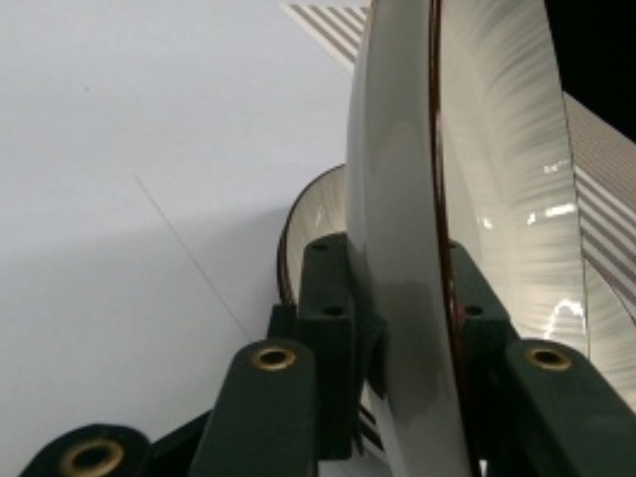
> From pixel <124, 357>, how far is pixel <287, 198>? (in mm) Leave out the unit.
132
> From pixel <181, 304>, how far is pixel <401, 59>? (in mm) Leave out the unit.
169
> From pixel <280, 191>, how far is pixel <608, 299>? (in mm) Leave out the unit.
184
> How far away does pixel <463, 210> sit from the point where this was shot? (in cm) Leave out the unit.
19.4
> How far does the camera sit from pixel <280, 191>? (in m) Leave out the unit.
0.297
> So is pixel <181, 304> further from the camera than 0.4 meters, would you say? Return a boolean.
false
